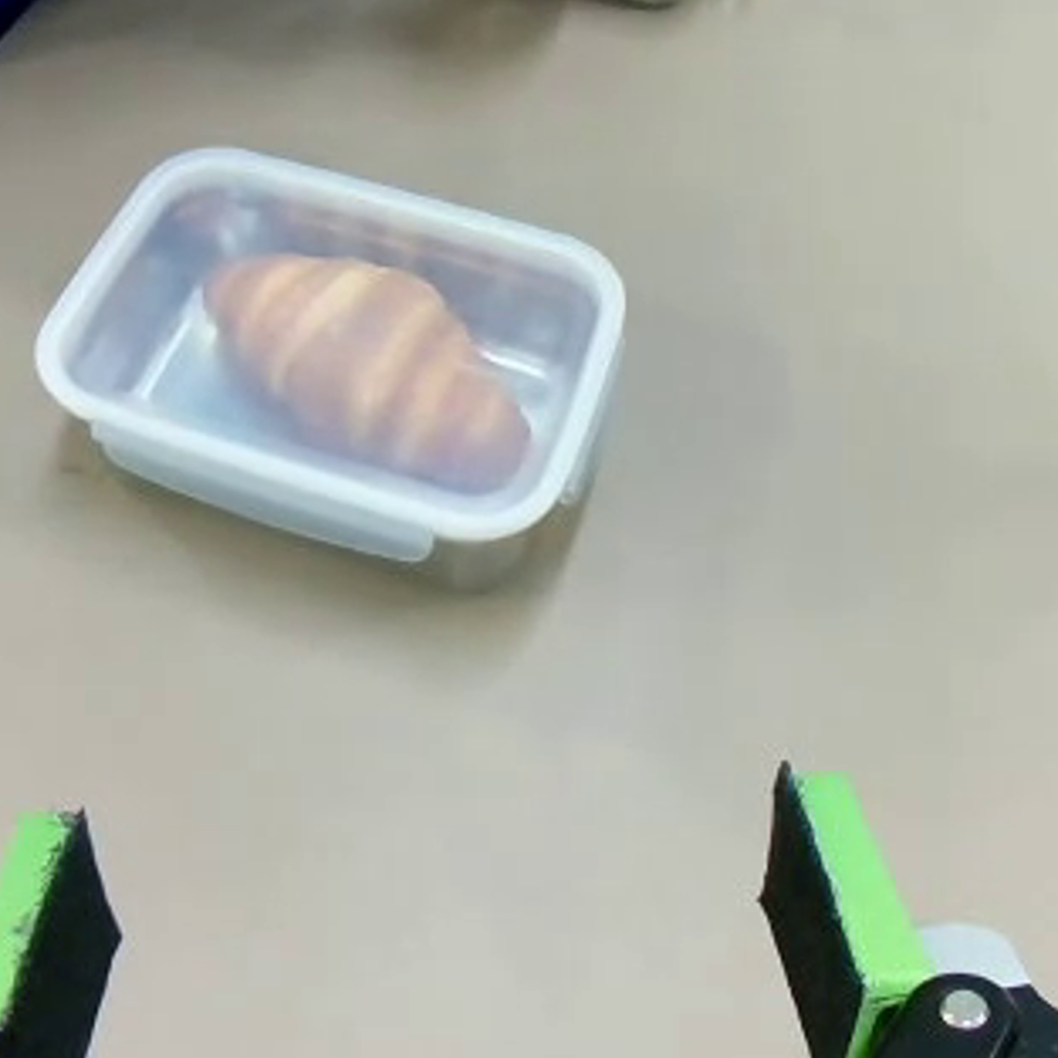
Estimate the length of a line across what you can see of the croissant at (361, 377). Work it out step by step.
True span ≈ 7.2 cm
Endpoints: (308, 437), (437, 294)
Span in the image = √((437 - 308)² + (437 - 294)²) = 193 px
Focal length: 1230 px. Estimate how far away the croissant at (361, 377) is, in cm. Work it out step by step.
Distance from the camera = focal length · true span / span in the image = 1230 · 7.2 / 193 = 45.9 cm
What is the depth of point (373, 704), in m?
0.410
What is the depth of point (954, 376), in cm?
49.3
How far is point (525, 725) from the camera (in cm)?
40.8
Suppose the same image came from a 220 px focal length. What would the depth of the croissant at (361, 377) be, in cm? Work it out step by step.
Distance from the camera = focal length · true span / span in the image = 220 · 7.2 / 193 = 8.2 cm
